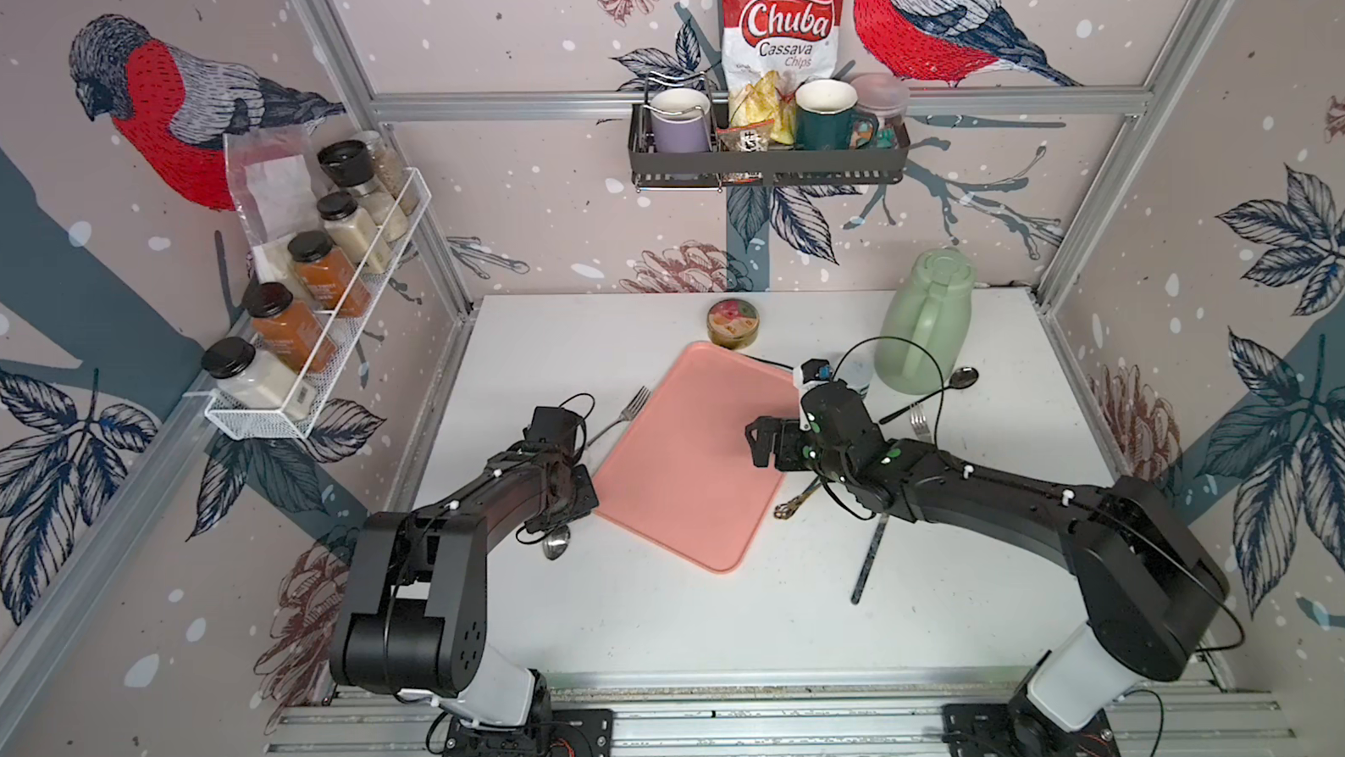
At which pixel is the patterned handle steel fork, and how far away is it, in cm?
(862, 574), 87.4 cm
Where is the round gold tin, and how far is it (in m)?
(733, 323), 1.152 m
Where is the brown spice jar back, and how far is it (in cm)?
(388, 166), 86.3 cm
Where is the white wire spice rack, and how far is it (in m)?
(422, 188), 0.935 m
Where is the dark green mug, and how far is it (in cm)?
(828, 114), 80.9 cm
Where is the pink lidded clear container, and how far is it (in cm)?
(888, 103), 85.1 cm
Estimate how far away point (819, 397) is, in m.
0.740
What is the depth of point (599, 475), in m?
0.987
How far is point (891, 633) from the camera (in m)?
0.835
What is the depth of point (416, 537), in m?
0.501
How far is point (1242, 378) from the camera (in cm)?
81.4
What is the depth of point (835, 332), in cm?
118.6
